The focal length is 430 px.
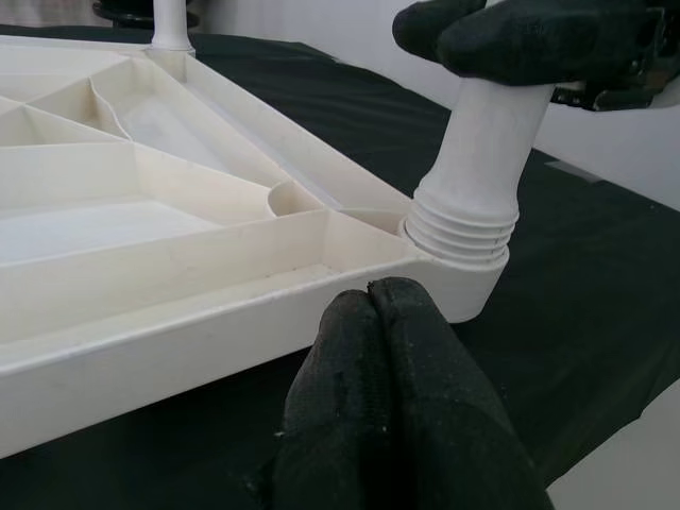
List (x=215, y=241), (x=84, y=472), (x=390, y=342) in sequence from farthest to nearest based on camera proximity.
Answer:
(x=215, y=241) > (x=84, y=472) > (x=390, y=342)

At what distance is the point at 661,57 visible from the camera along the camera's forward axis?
0.497 feet

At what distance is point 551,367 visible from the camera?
0.685 ft

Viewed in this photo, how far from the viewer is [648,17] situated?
0.141 meters

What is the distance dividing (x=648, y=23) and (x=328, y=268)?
0.542 feet

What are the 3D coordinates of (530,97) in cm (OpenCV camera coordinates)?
(7.6, -6.3, 16.5)

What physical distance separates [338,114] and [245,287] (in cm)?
36.8

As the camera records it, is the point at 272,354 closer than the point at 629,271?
Yes

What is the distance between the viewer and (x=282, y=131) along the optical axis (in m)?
0.330

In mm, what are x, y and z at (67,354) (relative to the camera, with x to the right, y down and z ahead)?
(-77, 28, 124)

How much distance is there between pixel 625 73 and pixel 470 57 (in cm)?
5.9

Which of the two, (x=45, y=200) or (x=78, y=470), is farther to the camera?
(x=45, y=200)

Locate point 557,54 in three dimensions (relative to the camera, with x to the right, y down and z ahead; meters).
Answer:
(0.074, -0.068, 0.141)

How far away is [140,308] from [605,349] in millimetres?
236

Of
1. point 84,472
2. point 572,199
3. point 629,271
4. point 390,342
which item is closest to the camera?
point 390,342

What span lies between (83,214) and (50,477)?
15.3cm

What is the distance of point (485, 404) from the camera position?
6.1 cm

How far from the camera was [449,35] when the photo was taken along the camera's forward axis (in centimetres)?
14.9

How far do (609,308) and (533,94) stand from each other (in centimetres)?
16.5

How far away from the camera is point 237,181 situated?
9.49 inches

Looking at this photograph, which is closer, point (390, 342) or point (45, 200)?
point (390, 342)

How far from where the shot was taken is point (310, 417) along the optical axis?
0.062m

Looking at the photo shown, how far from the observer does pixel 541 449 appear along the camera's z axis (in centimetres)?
18.5
